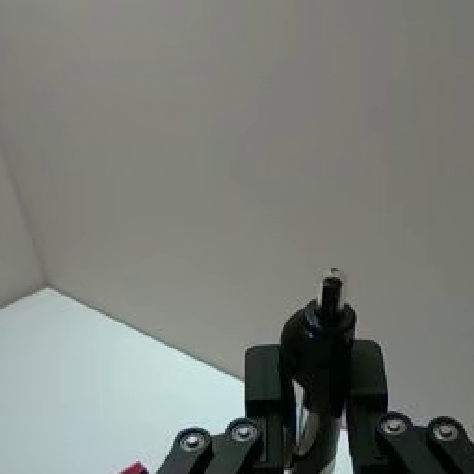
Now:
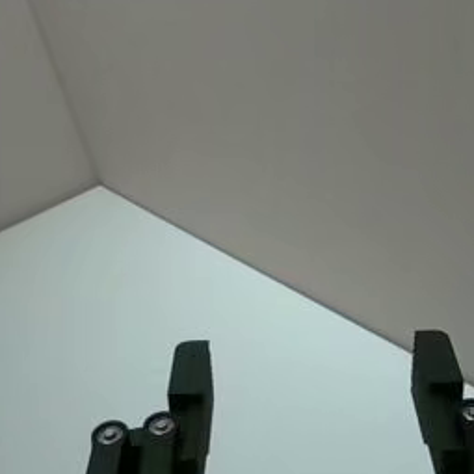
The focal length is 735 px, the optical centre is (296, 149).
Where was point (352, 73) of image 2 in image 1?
[289, 191]
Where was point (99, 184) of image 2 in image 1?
[48, 286]
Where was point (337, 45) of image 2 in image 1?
[277, 169]
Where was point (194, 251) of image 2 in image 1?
[145, 344]
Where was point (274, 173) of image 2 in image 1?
[222, 273]
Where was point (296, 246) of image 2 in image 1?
[239, 336]
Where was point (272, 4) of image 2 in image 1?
[226, 135]
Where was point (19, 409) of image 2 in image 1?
out of view
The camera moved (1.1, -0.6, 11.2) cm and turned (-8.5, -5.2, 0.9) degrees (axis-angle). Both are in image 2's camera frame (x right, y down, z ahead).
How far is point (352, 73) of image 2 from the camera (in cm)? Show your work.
In image 1: (289, 191)
Lens distortion: small
Corrected for the turn = (289, 191) rotated by (8.5, 5.2, -0.9) degrees = (356, 81)
Disparity in y = 81 - 73 = 8 px, too small to triangulate
Depth by eye ≈ 41.4 cm
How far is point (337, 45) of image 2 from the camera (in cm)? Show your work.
In image 1: (277, 169)
Lens distortion: small
Corrected for the turn = (277, 169) rotated by (8.5, 5.2, -0.9) degrees = (343, 59)
Disparity in y = 59 - 45 = 14 px
Pixels from centre = 59 - 149 = -90 px
Depth = (focal length × move down - pixels from centre × move ahead) / disparity = (735 × (-0.6) - (-90) × 11.2) / 14 = (-441 - (-1008)) / 14 = 567 / 14 = 40.5 cm
